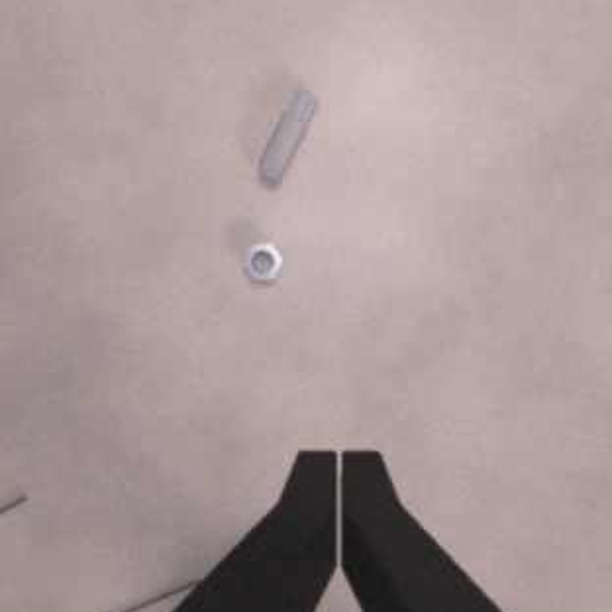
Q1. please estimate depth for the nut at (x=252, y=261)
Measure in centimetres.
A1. 28.7 cm

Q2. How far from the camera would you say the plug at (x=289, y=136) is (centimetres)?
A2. 27.7 cm

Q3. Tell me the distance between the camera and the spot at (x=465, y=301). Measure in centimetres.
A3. 29.3 cm

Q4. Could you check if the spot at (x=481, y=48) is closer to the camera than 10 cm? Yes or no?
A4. no

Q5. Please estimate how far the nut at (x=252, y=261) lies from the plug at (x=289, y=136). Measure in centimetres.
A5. 6.8 cm

